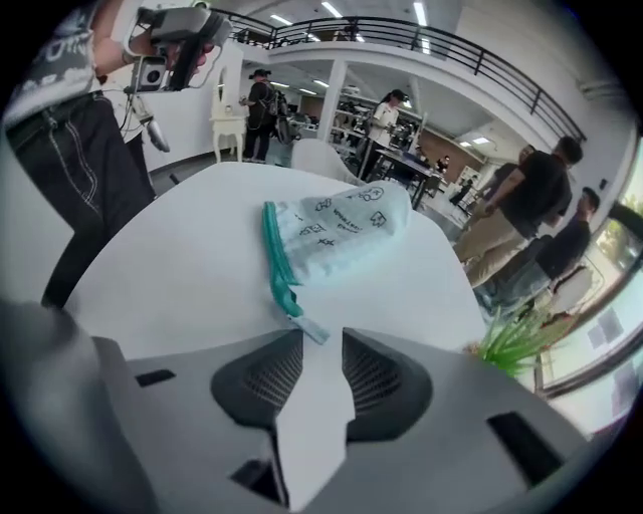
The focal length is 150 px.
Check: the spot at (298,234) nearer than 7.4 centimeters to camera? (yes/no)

No

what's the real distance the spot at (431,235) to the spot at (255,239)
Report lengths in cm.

34.2

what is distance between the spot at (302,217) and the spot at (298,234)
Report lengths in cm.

3.1

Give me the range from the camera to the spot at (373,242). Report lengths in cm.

16.0

